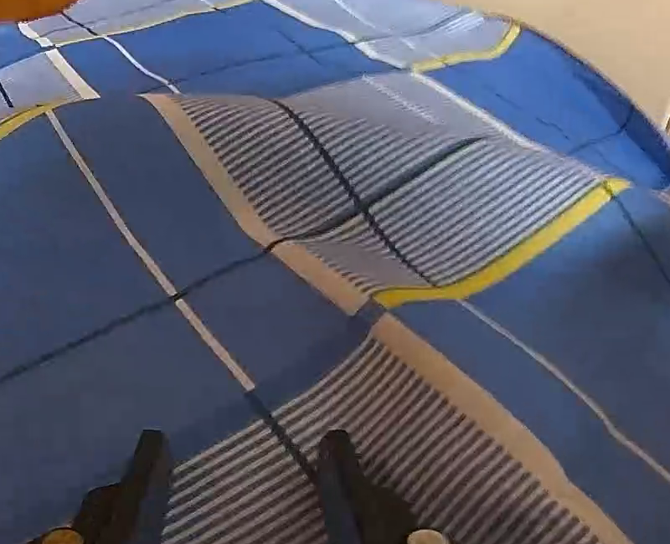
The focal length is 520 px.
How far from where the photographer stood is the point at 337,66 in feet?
0.97

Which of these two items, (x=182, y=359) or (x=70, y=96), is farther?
(x=70, y=96)

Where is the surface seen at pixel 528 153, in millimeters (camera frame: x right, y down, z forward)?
(81, -49, 200)

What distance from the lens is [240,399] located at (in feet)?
0.45

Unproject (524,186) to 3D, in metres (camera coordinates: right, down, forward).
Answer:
(0.076, -0.034, 0.194)

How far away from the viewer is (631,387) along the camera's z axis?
146 millimetres

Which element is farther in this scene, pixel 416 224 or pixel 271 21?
pixel 271 21

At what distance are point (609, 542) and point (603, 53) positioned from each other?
0.37 meters

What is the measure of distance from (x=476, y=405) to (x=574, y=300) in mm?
77

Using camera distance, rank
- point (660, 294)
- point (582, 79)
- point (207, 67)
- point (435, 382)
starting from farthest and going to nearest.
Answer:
1. point (582, 79)
2. point (207, 67)
3. point (660, 294)
4. point (435, 382)

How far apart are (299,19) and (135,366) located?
298 mm

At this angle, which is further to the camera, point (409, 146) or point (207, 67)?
point (207, 67)

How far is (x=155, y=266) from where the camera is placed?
16.8 cm

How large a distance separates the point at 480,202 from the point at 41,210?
0.552 ft

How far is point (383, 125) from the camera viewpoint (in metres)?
0.20

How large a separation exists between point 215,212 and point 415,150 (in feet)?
0.26

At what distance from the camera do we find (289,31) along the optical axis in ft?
1.08

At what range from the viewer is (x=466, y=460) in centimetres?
11.5

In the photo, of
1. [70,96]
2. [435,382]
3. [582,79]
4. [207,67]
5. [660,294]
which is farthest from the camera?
[582,79]

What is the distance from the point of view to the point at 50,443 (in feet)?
0.39

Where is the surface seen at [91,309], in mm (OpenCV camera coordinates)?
(-78, 11, 152)

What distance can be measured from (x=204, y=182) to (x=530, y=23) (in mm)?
328

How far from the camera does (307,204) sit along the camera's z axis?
191 millimetres
